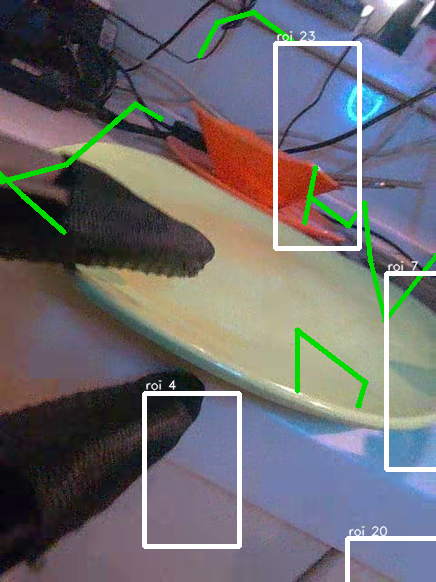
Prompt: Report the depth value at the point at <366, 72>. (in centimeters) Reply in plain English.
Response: Depth: 50.6 cm.

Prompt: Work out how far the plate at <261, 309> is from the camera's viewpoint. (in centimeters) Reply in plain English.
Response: Looks like 16.0 cm.

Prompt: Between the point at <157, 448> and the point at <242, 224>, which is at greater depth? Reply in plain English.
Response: The point at <242, 224> is farther.

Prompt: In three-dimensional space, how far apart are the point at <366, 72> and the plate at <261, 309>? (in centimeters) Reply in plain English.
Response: Roughly 50.6 cm in a straight line.

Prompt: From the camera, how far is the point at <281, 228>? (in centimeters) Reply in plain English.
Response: 31.1 cm, roughly.

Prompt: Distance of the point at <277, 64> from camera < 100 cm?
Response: yes

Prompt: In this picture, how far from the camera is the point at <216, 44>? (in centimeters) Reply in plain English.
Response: Its depth is about 53.4 cm.

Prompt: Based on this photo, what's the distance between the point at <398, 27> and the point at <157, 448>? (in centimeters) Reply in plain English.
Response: It comes to 69.4 cm.

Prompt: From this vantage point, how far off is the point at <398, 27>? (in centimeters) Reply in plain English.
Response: 54.0 cm or so.

